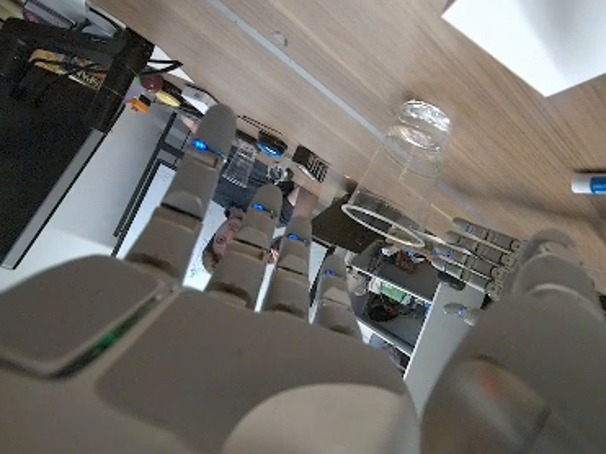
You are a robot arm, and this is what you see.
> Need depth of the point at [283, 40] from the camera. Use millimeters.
About 387 millimeters.
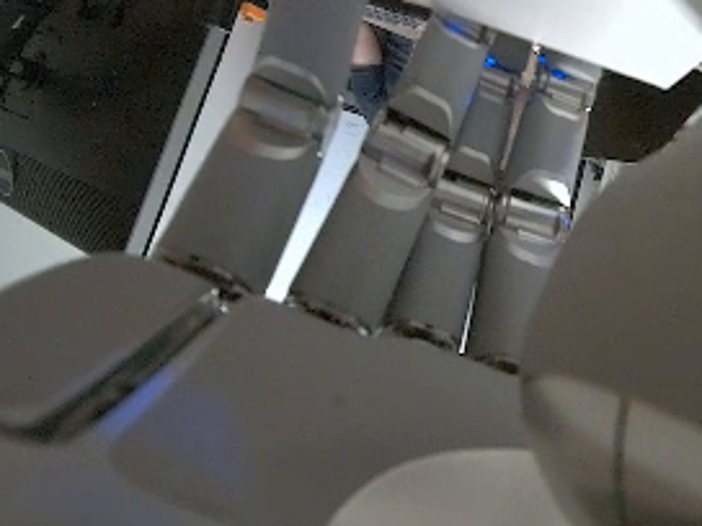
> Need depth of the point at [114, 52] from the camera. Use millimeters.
About 906 millimeters.
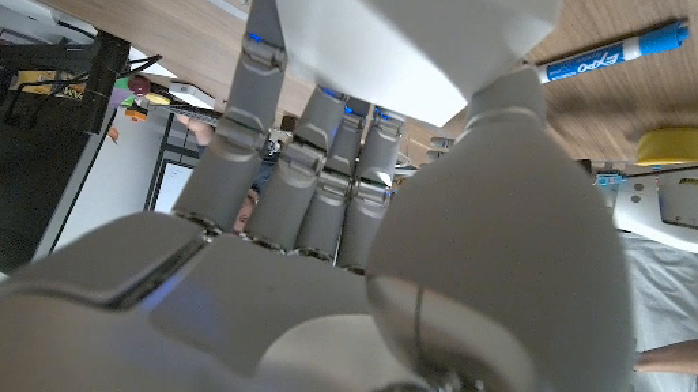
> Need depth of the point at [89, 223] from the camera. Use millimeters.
About 1839 millimeters.
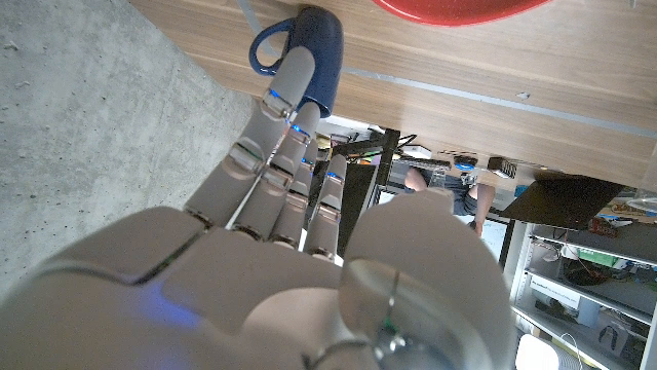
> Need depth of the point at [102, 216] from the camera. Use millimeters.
About 423 millimeters.
